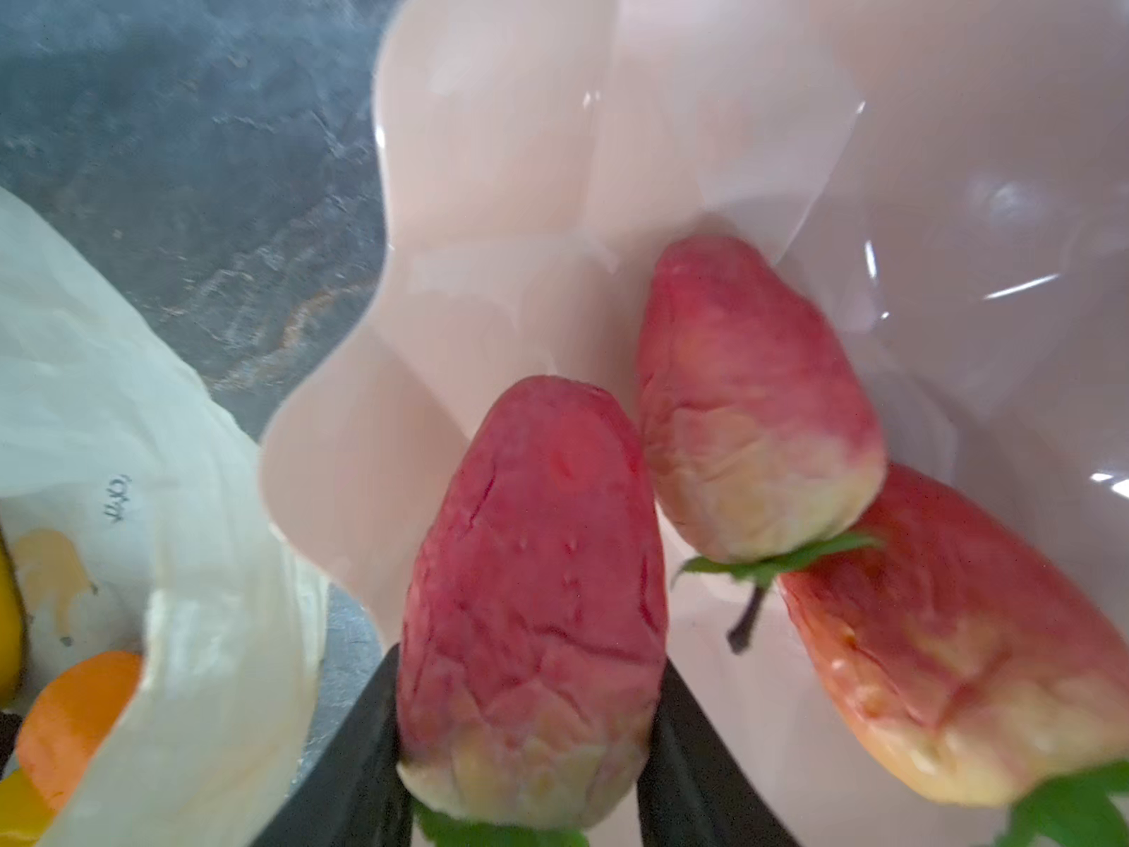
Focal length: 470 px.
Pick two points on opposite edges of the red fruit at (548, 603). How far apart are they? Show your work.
Actual size ≈ 4.0 cm
Opposite edges: (411, 586), (666, 618)
Apparent size = √((666 - 411)² + (618 - 586)²) = 257 px
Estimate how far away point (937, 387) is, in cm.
11.9
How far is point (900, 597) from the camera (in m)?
0.094
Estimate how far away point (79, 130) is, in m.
0.210
